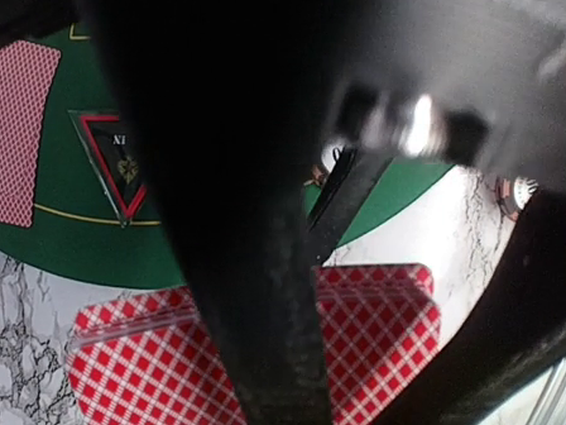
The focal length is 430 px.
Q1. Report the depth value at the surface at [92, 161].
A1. 20.9 centimeters

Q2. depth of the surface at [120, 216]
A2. 21.4 centimeters

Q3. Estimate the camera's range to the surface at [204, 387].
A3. 6.4 centimeters

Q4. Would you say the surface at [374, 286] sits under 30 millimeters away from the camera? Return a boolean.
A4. false

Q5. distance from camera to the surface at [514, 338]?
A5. 4.6 centimeters

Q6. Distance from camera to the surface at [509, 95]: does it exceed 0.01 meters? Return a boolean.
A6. true

